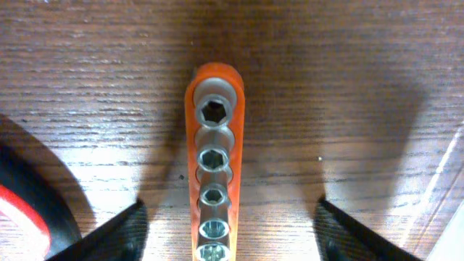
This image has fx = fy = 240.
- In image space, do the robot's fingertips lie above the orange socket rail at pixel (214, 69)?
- no
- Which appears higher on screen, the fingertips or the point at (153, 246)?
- the fingertips
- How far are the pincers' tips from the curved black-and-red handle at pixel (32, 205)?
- 7.3 centimetres
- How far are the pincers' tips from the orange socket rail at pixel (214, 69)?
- 6.1 centimetres
